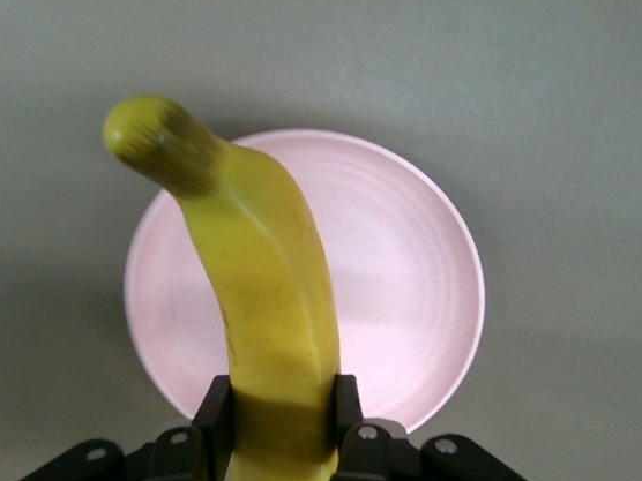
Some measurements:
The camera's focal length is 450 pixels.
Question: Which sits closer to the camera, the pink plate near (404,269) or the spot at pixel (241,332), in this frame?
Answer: spot at pixel (241,332)

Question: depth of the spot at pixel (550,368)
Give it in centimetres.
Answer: 27.8

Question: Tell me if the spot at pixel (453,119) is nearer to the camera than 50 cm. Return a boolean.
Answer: True

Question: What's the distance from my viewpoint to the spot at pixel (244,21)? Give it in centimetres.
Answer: 23.5

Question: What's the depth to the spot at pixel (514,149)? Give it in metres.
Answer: 0.247

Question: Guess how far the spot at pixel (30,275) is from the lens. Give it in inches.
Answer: 10.7

